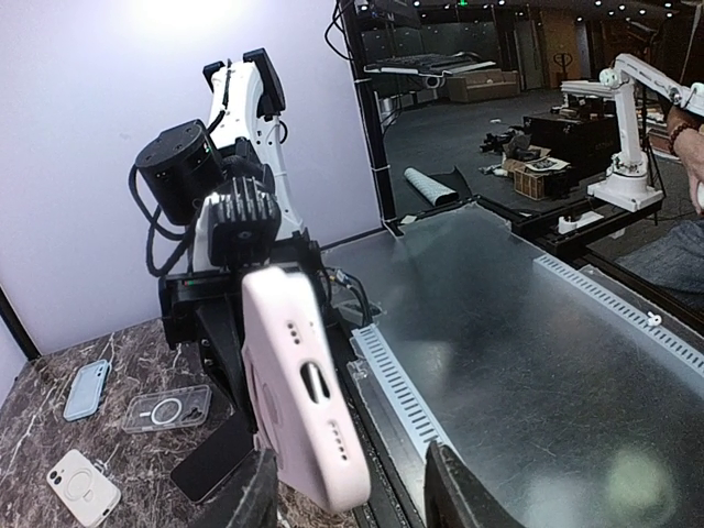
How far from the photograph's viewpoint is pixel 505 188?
301.4cm

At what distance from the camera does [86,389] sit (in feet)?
1.860

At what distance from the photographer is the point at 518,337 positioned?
0.494m

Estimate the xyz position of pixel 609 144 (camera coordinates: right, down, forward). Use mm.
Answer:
(2545, -1153, 2853)

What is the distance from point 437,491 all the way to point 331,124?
2.570 feet

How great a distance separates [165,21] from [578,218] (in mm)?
981

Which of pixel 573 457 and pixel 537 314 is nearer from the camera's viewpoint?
pixel 573 457

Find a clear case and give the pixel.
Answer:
(167, 410)

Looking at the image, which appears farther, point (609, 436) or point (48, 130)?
point (48, 130)

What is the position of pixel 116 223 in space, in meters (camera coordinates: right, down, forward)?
(-0.504, -0.093, 0.733)

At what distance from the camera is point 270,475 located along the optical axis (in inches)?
3.30

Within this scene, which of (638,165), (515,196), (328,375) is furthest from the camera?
(515,196)

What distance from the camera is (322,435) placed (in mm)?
89

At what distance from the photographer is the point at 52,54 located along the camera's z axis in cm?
53.8

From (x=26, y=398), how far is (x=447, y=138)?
4.893 metres

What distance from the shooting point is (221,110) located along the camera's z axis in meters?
0.404

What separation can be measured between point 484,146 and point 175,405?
4253mm

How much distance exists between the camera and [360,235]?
90.2 centimetres
